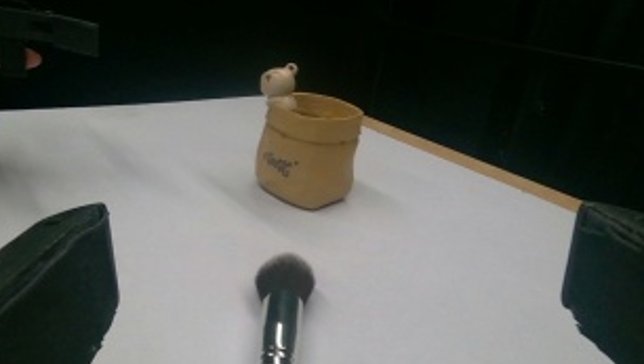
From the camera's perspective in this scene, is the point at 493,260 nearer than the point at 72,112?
Yes

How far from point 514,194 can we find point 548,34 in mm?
1341

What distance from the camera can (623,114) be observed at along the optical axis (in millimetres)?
1743

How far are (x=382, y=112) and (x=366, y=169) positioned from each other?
4.011ft

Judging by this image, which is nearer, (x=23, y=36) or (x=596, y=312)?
(x=596, y=312)

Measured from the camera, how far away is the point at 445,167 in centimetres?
51.5

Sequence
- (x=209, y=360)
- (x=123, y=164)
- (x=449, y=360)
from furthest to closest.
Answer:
1. (x=123, y=164)
2. (x=449, y=360)
3. (x=209, y=360)

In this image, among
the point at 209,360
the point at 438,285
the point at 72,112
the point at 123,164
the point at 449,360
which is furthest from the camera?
the point at 72,112

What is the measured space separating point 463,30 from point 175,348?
1.63 meters

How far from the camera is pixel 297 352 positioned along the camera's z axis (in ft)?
0.69

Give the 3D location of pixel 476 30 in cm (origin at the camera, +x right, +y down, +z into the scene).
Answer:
(53.2, -52.4, 161.6)

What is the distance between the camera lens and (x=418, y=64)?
1563 mm

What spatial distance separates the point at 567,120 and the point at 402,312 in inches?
68.05

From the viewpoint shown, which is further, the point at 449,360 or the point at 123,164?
the point at 123,164

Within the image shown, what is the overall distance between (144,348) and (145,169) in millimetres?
217

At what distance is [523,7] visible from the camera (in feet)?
5.16

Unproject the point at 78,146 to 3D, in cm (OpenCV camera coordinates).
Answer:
(-23.1, -3.4, 42.1)

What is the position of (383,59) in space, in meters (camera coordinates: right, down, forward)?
(0.211, -0.420, 1.593)

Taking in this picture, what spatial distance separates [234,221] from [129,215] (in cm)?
7.5

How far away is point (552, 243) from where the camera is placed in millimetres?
379

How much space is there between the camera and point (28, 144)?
40.7cm

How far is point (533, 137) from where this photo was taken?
1.62m

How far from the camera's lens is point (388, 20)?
147.8cm
